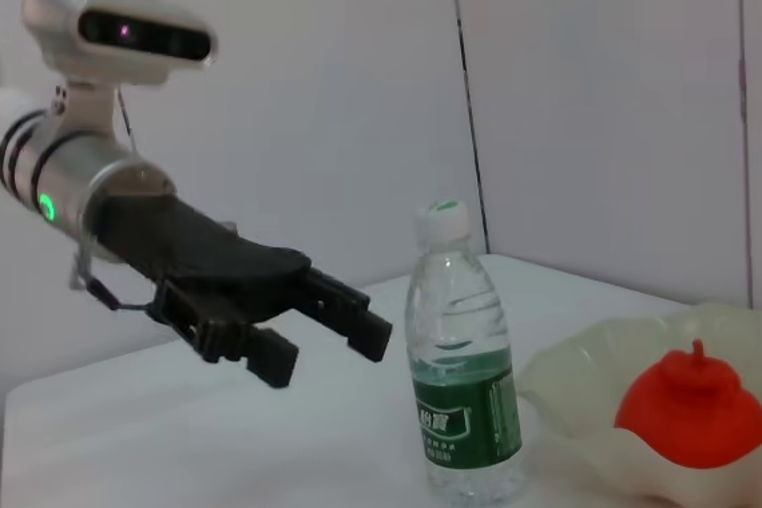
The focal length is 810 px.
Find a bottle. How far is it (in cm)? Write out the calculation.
Pixel: (457, 340)
Endpoints: (440, 203), (478, 506)
Size in the image = √((478 − 440)² + (506 − 203)²) = 305 px
Actual size ≈ 17.6 cm
Distance from the camera = focal length × actual size / size in the image = 810 × 17.6 / 305 = 46.7 cm
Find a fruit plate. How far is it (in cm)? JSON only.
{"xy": [576, 381], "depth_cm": 53.4}
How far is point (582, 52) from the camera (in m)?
0.801
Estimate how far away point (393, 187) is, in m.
1.007
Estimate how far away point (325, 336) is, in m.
0.851
